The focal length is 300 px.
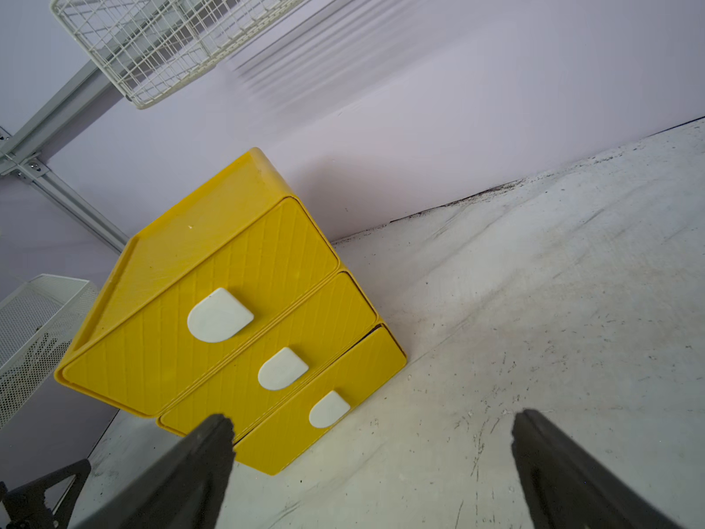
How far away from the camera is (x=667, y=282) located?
0.252m

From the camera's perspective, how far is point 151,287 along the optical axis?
0.748 ft

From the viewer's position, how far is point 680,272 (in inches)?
9.92

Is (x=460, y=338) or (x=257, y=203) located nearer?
(x=257, y=203)

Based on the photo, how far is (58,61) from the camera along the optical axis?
44.7cm

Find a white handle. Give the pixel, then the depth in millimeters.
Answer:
[220,315], 210 millimeters

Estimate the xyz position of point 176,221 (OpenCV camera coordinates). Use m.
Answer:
(-0.187, -0.044, 0.329)

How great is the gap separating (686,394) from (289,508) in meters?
0.345

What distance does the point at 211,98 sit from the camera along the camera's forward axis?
0.448 metres

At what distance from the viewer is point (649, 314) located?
0.244 metres

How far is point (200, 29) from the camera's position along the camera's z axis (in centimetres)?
37.6

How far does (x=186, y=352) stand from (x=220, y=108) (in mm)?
372

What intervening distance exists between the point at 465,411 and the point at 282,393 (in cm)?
16.9

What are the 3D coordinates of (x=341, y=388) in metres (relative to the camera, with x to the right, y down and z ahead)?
(-0.010, 0.115, 0.301)

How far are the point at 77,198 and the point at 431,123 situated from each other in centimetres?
72.0

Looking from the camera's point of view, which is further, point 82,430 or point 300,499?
point 82,430

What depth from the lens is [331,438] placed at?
1.055 feet

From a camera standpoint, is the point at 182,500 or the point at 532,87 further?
the point at 532,87
